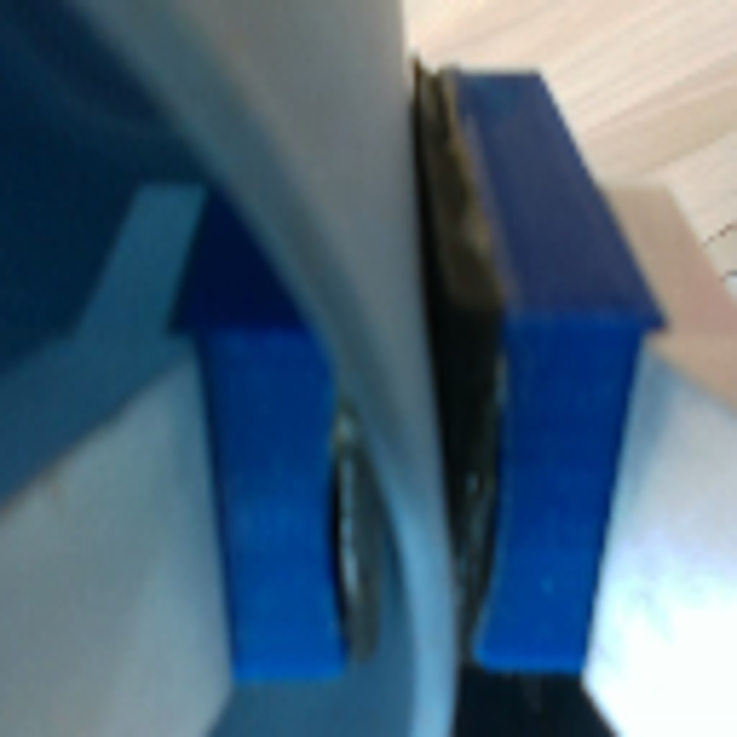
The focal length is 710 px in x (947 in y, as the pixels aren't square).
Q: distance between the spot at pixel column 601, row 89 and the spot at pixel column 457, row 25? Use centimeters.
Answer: 7.2 cm.
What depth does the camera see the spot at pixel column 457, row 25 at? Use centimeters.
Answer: 30.3 cm.
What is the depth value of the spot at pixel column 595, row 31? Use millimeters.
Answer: 308 mm.
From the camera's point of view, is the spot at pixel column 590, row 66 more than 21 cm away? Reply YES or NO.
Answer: YES.
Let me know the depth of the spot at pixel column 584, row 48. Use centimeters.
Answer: 31.2 cm.
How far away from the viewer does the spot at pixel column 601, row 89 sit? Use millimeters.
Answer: 324 mm.
